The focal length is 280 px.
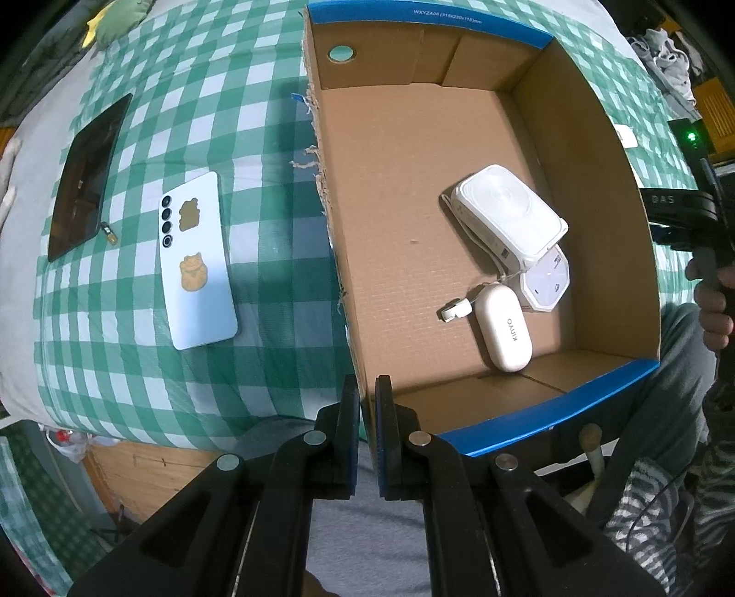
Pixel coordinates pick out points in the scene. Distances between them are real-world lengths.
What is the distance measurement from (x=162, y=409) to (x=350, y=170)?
30.1 cm

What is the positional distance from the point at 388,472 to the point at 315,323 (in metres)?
0.168

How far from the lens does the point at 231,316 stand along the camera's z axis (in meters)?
0.223

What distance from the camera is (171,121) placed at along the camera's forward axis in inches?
8.54

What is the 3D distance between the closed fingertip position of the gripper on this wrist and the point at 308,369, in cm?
11.1

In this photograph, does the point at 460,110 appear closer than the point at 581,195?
No

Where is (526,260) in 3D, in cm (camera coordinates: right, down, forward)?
(12.2, -3.8, 18.7)

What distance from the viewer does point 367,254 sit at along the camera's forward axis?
0.226 meters

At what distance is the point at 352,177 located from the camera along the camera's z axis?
0.225 metres

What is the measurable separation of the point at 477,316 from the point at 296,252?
0.160 m

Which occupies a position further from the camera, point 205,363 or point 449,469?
point 205,363

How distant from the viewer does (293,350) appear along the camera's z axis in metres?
0.228

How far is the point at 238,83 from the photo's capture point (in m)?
0.218

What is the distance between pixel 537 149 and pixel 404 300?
22.8 cm

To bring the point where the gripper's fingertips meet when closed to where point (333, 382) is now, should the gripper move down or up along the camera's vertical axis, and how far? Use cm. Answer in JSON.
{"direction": "down", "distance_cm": 2.6}

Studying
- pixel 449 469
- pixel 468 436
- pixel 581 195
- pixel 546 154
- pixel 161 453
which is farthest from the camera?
pixel 161 453

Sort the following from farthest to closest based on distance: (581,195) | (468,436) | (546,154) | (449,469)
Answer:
(546,154), (581,195), (468,436), (449,469)

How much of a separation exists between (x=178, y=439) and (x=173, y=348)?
0.108m

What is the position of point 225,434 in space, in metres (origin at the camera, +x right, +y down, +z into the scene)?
(-0.136, 0.122, 0.232)

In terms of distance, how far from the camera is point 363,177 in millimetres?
225

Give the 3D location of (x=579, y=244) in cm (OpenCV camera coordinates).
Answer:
(20.6, -6.2, 20.8)

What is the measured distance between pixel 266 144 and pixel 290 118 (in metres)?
0.037

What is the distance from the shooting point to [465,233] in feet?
0.754

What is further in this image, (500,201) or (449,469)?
(500,201)

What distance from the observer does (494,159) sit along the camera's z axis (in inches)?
9.05

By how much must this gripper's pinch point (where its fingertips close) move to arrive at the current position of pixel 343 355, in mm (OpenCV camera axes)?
(-17, 3, 99)

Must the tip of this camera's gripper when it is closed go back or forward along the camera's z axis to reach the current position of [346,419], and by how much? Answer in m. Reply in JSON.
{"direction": "back", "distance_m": 0.039}
